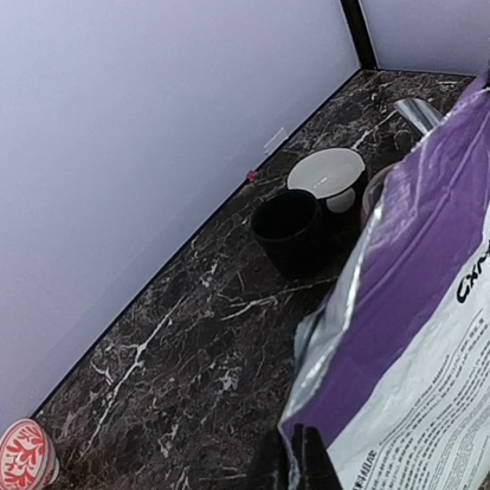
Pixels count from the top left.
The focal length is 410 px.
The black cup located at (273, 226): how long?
Approximately 11.3 cm.
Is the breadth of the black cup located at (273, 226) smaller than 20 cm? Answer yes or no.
Yes
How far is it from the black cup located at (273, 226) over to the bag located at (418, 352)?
Approximately 42.1 cm.
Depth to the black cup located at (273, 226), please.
About 53.9 cm.
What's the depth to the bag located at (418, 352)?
I'd say 12.4 cm.
